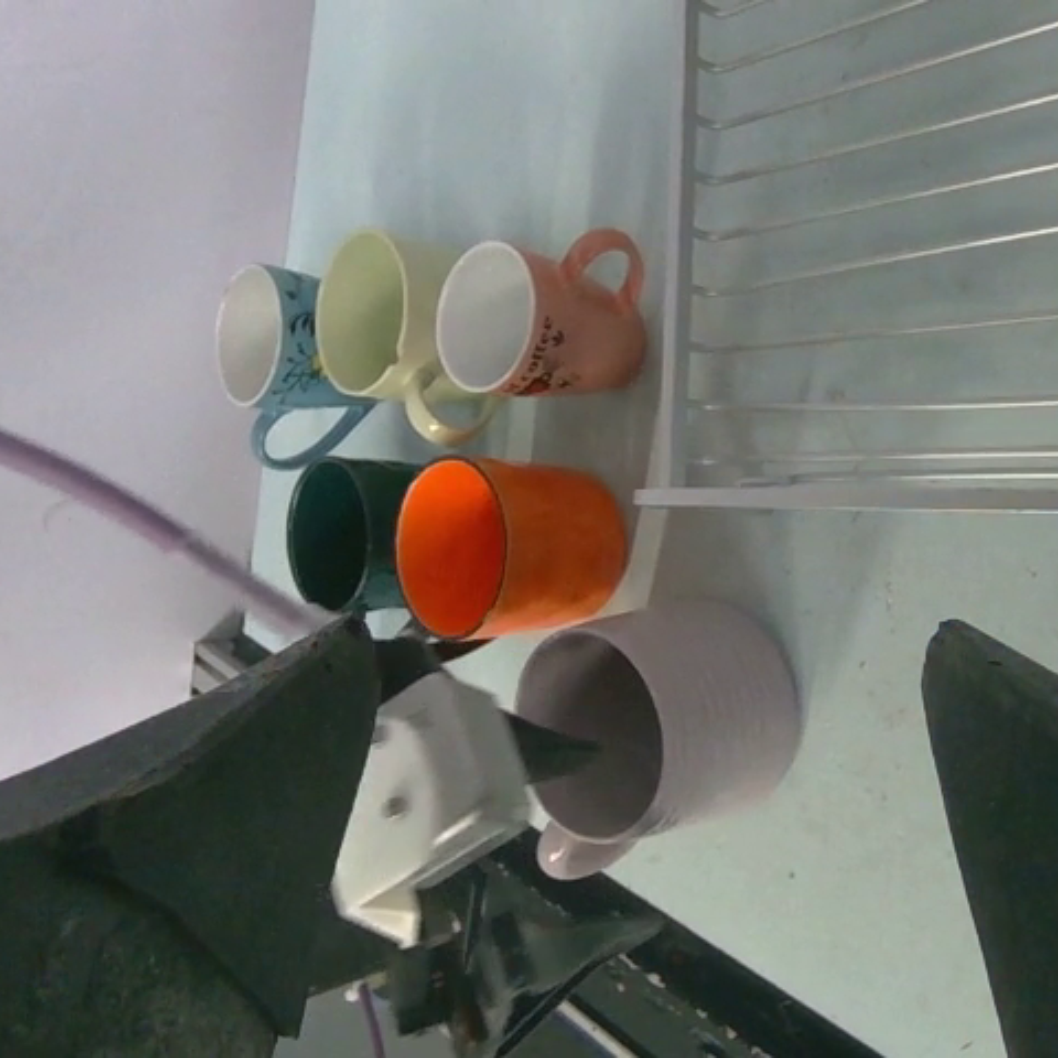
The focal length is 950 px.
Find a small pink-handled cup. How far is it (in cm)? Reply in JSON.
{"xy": [536, 331], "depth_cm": 41.2}
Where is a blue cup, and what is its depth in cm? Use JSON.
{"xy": [276, 384], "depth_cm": 53.2}
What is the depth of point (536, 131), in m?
0.54
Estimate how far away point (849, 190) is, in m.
0.41
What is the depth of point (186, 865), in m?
0.09
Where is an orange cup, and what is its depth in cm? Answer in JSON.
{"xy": [510, 527], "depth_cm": 42.8}
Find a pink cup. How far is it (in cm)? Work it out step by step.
Location: (660, 682)
Edges: (621, 616), (681, 823)
Size in the image = sqrt((681 - 621)**2 + (823 - 616)**2) = 216 px
Physical size ~ 8.7 cm
Depth = focal length * physical size / size in the image = 950 * 8.7 / 216 = 38.3 cm
